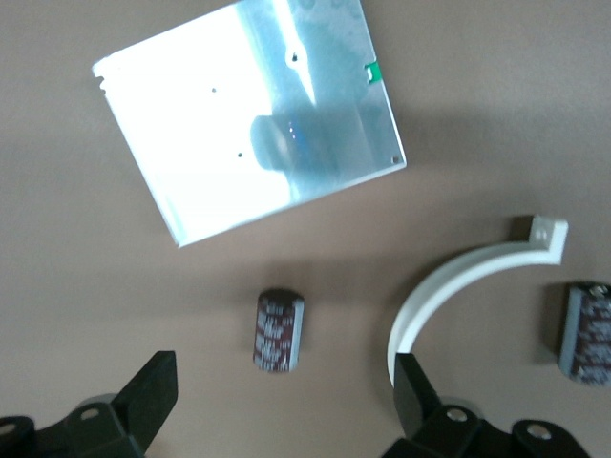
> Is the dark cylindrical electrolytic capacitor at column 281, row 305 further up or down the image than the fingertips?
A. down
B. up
B
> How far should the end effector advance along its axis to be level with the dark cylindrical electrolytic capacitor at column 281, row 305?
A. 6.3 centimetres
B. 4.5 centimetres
A
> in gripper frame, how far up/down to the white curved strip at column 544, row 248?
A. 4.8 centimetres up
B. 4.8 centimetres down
A
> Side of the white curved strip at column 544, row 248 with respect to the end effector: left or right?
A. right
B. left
A
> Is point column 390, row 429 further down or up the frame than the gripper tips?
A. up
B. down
B
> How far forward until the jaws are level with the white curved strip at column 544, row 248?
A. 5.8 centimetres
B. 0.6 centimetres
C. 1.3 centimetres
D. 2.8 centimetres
A
